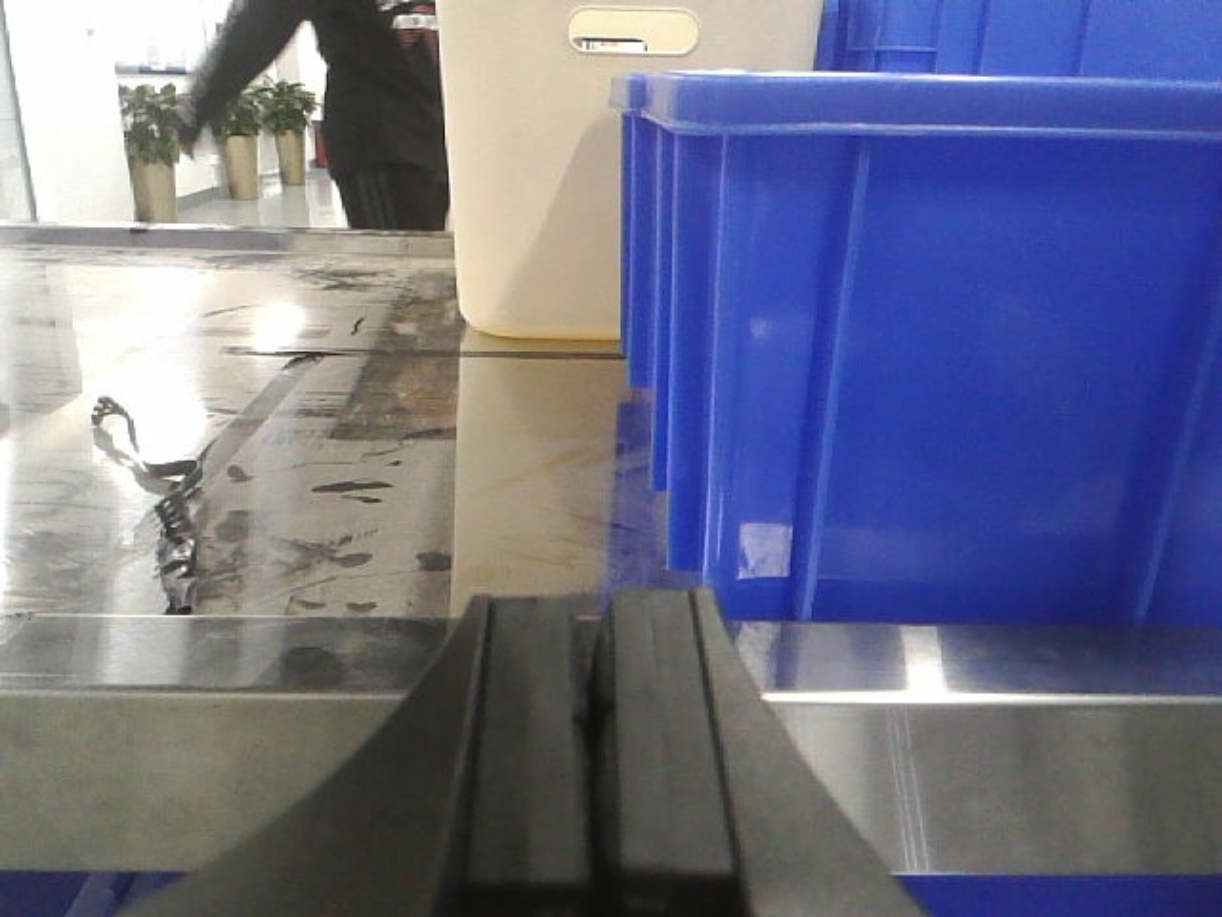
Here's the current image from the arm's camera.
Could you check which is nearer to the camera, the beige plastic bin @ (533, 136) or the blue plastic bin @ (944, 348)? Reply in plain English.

That would be the blue plastic bin.

